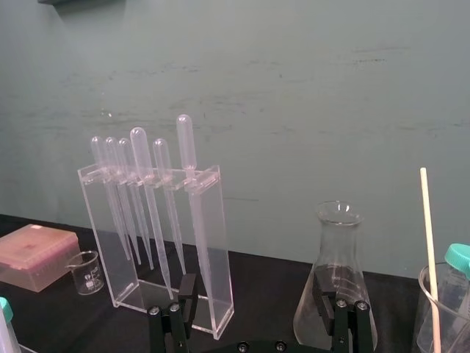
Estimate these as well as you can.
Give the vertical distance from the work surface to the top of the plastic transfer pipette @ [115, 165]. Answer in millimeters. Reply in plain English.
Measured up from the work surface, the highest point of the plastic transfer pipette @ [115, 165] is at 216mm.

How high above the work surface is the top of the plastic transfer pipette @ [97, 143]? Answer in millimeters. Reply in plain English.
Measured up from the work surface, the highest point of the plastic transfer pipette @ [97, 143] is at 216mm.

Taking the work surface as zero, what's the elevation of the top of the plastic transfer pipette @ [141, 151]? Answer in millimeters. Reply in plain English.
Measured up from the work surface, the highest point of the plastic transfer pipette @ [141, 151] is at 227mm.

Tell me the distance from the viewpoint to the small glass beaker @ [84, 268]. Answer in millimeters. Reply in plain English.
The z-distance from the camera to the small glass beaker @ [84, 268] is 394mm.

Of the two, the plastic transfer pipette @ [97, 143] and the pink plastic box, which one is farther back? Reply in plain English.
Given the plastic transfer pipette @ [97, 143] and the pink plastic box, the farther one from the lens is the pink plastic box.

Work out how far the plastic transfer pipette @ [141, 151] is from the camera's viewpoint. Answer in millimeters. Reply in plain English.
The camera is separated from the plastic transfer pipette @ [141, 151] by 279mm.

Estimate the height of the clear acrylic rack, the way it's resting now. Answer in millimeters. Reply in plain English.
In this pose, the height of the clear acrylic rack is 192mm.

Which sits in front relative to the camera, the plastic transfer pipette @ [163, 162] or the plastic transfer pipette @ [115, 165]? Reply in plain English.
Out of the plastic transfer pipette @ [163, 162] and the plastic transfer pipette @ [115, 165], closest to the camera is the plastic transfer pipette @ [163, 162].

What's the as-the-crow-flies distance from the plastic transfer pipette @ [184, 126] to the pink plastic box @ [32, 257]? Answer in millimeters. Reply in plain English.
The vector from the plastic transfer pipette @ [184, 126] to the pink plastic box @ [32, 257] has a length of 326mm.

